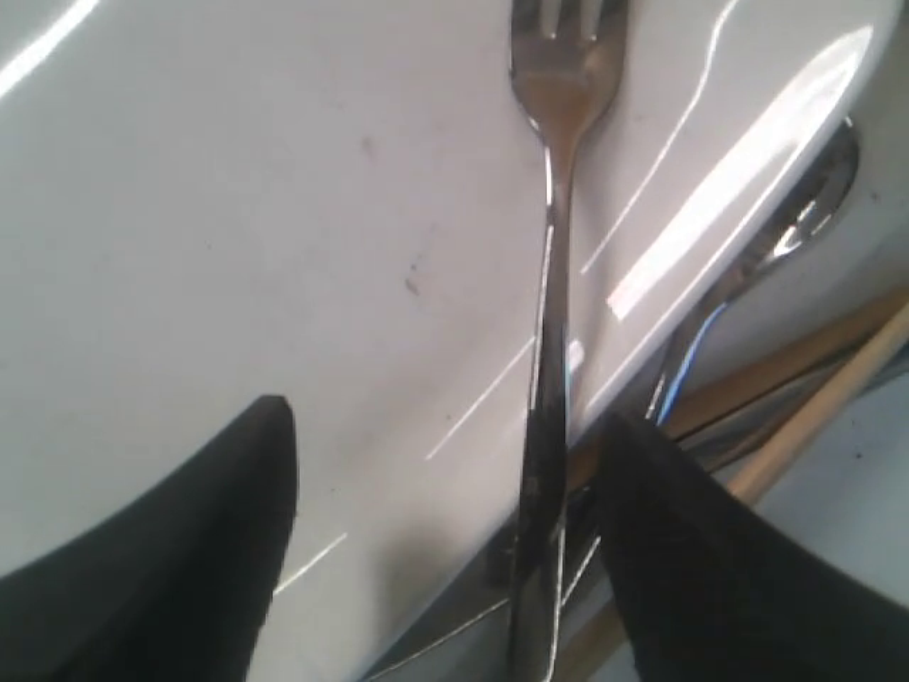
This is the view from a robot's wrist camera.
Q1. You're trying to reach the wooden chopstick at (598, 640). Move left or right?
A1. My answer: right.

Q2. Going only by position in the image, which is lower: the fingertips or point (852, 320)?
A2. The fingertips are lower in the image.

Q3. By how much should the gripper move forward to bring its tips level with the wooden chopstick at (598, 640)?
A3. 12 millimeters more.

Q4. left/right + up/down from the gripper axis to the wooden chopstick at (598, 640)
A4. Move the gripper 31 millimeters right and 43 millimeters down.

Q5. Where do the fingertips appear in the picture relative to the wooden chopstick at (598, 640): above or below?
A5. In the picture, the fingertips are above the wooden chopstick at (598, 640).

